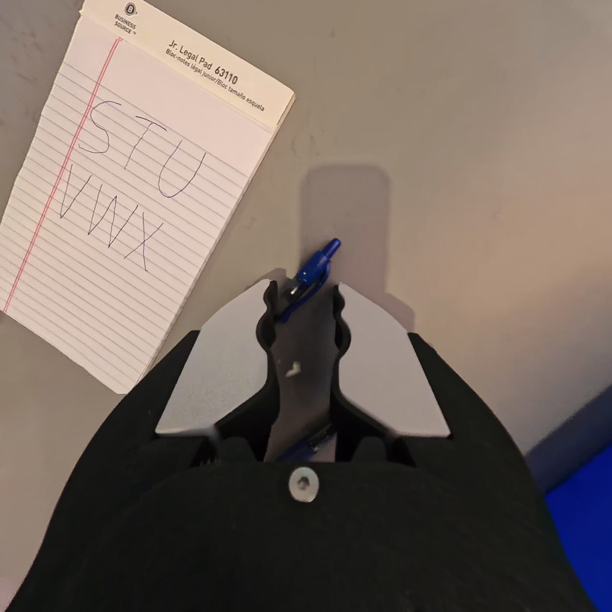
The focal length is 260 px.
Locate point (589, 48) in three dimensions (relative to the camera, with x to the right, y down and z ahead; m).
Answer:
(0.132, -0.120, 0.120)

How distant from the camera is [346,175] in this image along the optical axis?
13.9cm

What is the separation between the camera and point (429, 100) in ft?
0.426

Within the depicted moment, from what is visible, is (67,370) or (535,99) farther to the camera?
(67,370)

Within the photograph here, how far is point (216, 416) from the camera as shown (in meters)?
0.064

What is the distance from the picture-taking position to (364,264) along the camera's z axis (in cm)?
14.3

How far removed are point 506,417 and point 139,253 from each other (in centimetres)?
23.2

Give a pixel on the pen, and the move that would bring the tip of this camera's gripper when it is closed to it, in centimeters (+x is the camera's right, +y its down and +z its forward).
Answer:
(318, 261), offset (0.7, -1.3, -0.8)

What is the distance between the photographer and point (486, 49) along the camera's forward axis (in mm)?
124

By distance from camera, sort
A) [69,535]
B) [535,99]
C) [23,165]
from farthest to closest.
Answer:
[23,165] > [535,99] > [69,535]

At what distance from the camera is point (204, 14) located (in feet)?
0.452

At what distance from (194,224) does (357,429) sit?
13.8 cm

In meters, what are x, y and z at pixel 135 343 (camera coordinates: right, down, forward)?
(-0.108, 0.024, 0.163)

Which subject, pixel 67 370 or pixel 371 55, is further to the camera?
pixel 67 370

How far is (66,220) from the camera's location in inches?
6.23

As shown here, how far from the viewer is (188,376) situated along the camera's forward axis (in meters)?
0.074

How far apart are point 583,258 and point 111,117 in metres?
0.266

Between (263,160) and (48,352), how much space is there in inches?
7.44
